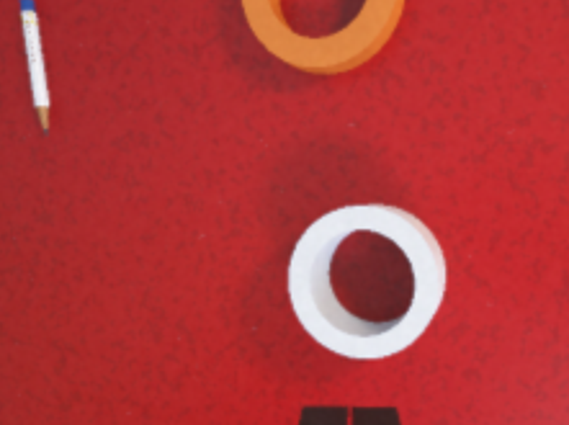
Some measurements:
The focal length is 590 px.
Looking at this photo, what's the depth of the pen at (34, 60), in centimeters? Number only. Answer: 54.0
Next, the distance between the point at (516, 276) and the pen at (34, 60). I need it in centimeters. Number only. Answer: 42.5
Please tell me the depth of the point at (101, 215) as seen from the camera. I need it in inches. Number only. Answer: 21.1
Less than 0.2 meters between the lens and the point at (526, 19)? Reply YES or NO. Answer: NO
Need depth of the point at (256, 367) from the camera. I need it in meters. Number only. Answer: 0.489
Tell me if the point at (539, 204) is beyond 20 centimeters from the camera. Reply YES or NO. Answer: YES
